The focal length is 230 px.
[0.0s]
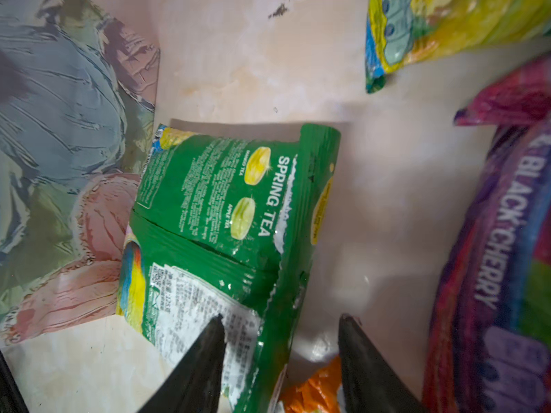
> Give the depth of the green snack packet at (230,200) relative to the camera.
10.7 cm
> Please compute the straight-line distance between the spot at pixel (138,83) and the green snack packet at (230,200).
14.9 cm
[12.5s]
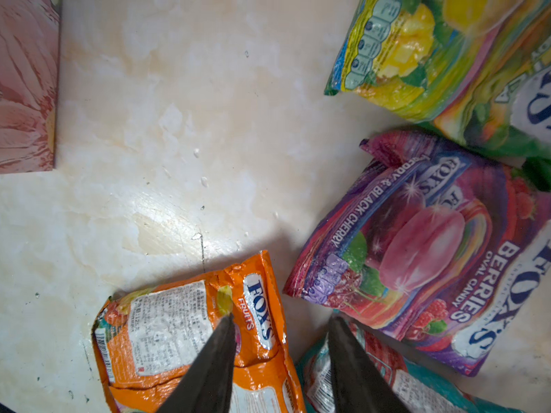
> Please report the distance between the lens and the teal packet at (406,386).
15.3 cm
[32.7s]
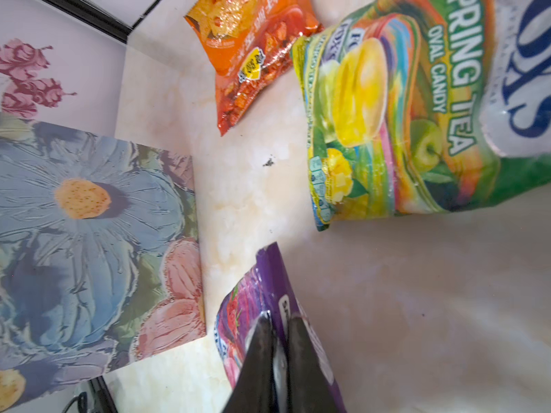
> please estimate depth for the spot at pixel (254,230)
22.4 cm
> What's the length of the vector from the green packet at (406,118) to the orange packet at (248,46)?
17.5 cm
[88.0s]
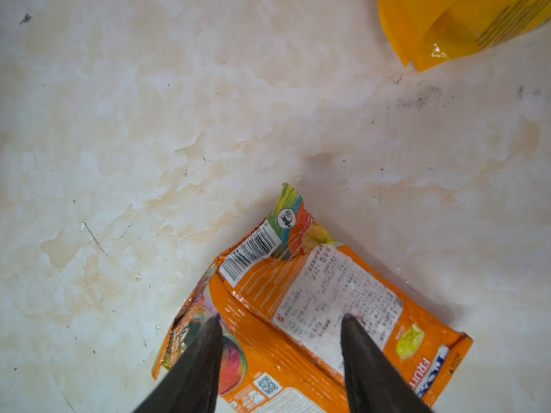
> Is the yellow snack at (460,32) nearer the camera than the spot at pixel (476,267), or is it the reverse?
the yellow snack at (460,32)
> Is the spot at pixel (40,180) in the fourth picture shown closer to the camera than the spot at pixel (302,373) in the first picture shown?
no
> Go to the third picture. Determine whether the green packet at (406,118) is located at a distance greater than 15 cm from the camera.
no
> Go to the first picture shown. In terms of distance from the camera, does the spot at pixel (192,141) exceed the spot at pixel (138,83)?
no
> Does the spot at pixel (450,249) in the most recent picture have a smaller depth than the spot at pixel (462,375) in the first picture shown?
no
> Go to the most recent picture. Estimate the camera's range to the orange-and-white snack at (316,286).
12.8 cm
